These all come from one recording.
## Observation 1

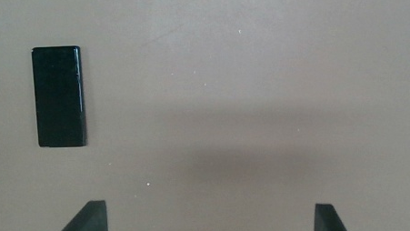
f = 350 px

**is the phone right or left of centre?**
Left

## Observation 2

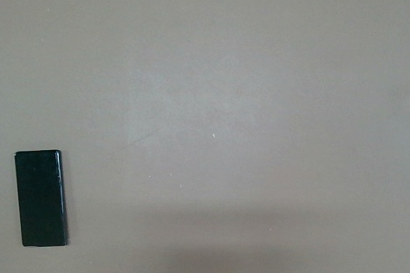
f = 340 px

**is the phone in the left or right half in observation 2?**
Left

